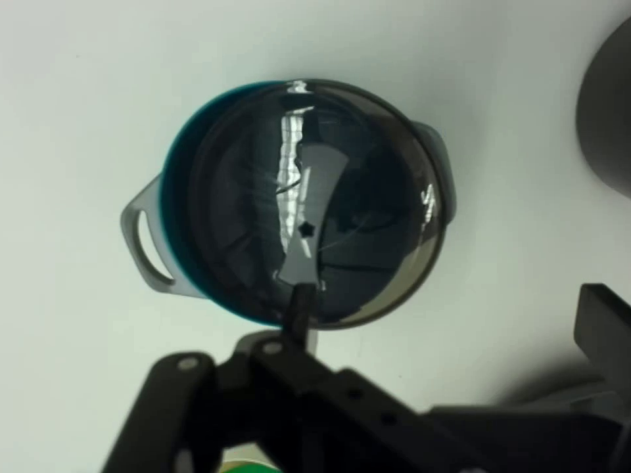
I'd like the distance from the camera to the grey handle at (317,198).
0.197 m

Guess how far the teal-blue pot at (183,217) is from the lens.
0.220 m

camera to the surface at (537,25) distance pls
0.247 m

